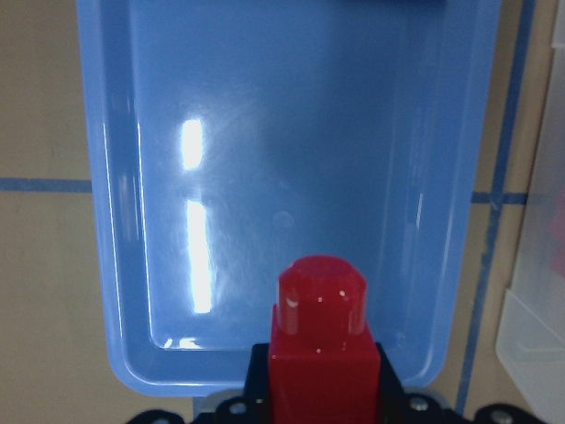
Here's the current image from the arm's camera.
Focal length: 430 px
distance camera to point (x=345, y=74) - 31.7 centimeters
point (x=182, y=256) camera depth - 36.0 centimeters
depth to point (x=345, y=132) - 33.1 centimeters
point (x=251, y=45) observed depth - 30.9 centimeters
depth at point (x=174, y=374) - 36.2 centimeters
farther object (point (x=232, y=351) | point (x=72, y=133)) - point (x=232, y=351)
